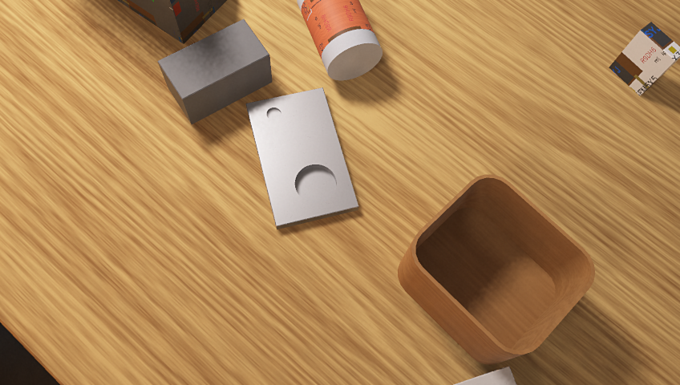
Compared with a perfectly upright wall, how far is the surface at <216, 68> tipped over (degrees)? 90
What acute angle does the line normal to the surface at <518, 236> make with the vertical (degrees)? 90
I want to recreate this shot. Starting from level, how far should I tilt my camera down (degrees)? 68
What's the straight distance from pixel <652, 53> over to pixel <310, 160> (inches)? 12
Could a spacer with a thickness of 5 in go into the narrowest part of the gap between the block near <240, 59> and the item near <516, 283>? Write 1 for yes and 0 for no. 1
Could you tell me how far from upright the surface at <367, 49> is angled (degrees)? 0
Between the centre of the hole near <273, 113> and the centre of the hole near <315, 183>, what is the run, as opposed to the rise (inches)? 3
